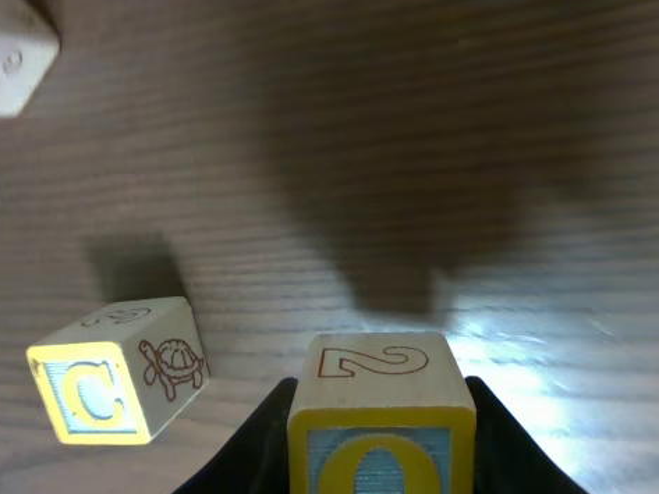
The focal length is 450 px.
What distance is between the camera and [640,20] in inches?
3.54

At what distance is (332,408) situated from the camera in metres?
0.07

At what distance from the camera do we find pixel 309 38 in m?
0.11

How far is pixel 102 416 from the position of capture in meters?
0.12

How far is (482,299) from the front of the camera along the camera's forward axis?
116 mm

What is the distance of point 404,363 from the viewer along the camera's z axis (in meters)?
0.08

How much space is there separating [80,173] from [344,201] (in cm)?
8.2

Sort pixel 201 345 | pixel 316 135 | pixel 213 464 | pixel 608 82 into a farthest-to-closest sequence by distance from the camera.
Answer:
pixel 201 345
pixel 316 135
pixel 608 82
pixel 213 464

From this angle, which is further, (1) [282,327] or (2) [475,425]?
(1) [282,327]

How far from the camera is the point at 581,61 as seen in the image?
0.313 feet

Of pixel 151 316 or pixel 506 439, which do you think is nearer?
pixel 506 439

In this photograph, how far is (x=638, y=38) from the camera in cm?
9.1

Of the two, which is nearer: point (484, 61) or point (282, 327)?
point (484, 61)

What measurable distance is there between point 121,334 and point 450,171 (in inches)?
3.69

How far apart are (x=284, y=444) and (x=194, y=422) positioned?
0.09 meters

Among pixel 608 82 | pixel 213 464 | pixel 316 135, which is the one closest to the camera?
pixel 213 464

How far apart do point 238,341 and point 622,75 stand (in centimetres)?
12.4

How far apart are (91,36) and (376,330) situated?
0.368 ft

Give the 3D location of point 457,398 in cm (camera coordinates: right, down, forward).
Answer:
(2.0, 2.4, 7.0)

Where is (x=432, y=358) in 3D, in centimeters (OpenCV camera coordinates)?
(2.0, 2.1, 8.4)

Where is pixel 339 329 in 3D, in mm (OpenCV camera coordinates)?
(3, 24, 131)

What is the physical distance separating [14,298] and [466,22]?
0.547 feet

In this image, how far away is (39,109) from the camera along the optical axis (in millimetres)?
140
